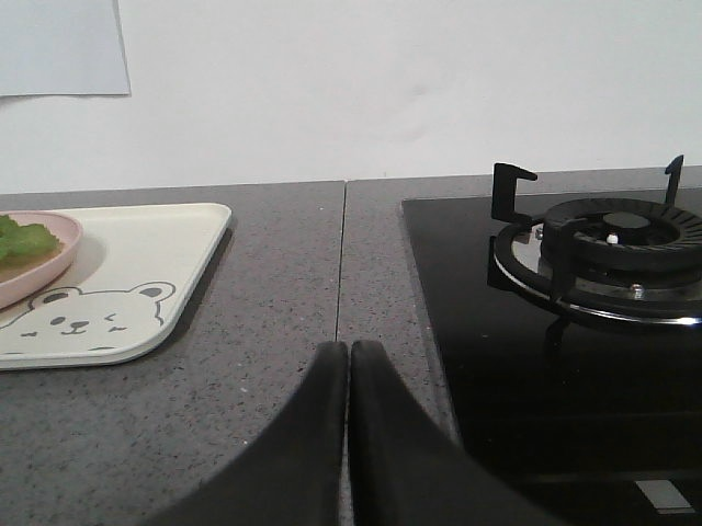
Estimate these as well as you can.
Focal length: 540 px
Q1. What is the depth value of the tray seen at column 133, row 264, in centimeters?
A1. 45.8 centimeters

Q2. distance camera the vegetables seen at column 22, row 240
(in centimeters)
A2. 46.5 centimeters

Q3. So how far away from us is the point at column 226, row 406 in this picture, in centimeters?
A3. 29.1 centimeters

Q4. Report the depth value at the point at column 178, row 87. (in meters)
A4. 0.630 meters

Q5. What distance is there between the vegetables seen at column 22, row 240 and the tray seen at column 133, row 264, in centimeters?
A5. 9.9 centimeters

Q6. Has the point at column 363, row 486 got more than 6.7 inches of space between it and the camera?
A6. no

